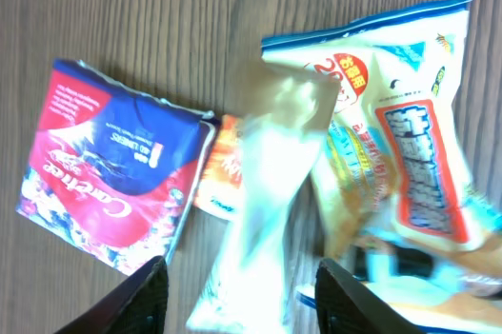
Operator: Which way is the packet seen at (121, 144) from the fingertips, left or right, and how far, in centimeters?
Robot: Looks like 8.3 centimeters left.
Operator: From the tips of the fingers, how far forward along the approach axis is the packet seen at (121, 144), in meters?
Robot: 0.127 meters from the fingertips.
